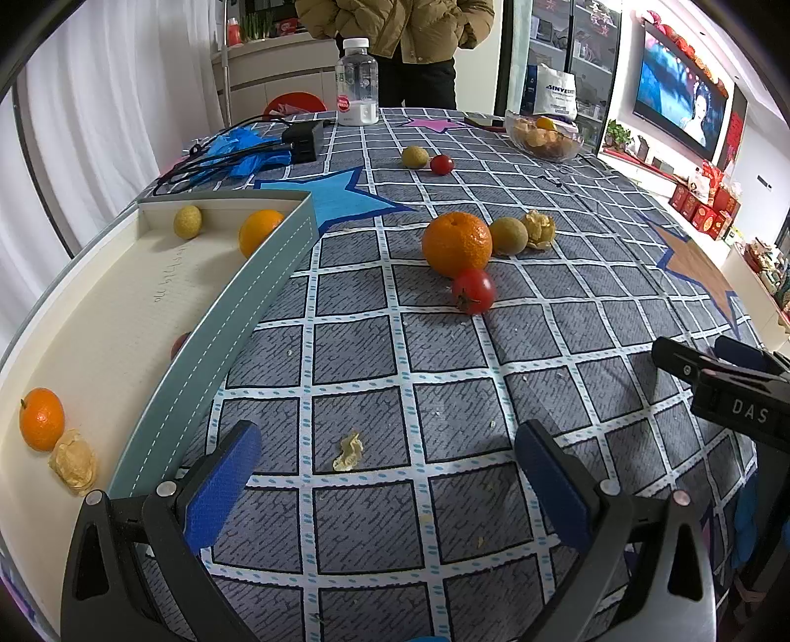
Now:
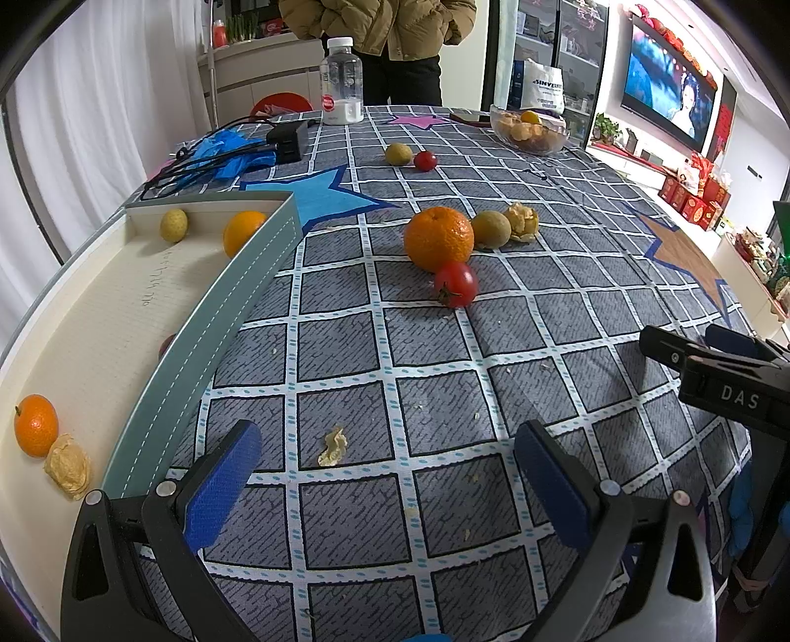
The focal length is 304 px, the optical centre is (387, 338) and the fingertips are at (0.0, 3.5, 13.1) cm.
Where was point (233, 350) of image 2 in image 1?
[247, 351]
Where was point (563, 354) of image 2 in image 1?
[578, 363]
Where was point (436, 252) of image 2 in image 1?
[455, 258]
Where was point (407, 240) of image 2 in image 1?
[425, 245]
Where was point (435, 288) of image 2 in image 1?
[452, 293]
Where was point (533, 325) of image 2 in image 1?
[548, 333]
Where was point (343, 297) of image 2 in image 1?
[361, 300]
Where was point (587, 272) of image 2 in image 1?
[601, 281]
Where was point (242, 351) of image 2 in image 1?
[256, 351]
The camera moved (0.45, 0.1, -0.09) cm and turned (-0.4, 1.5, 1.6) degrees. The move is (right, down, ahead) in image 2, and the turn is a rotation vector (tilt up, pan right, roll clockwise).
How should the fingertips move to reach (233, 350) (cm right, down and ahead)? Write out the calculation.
In image 1: (247, 351)
Lens distortion: small
Without the rotation = (247, 351) rotated by (0.4, -1.5, -1.6) degrees = (238, 353)
Parallax in x = 238 − 233 = 5 px, too small to triangulate
Depth ≈ 13.8 cm
Right of the camera ≈ -7.7 cm
Down from the camera ≈ 0.6 cm
From the fingertips = (right, down, depth) − fingertips = (-7.7, 0.6, 13.8) − (0.0, 3.5, 13.1) = (-7.7, -2.9, 0.7) cm
Between the fingers? no
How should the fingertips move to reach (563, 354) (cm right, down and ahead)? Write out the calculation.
In image 1: (578, 363)
Lens distortion: too large to triangulate
Depth ≈ 13.6 cm
Right of the camera ≈ 9.0 cm
Down from the camera ≈ 0.8 cm
From the fingertips = (right, down, depth) − fingertips = (9.0, 0.8, 13.6) − (0.0, 3.5, 13.1) = (9.0, -2.7, 0.5) cm
Between the fingers? no
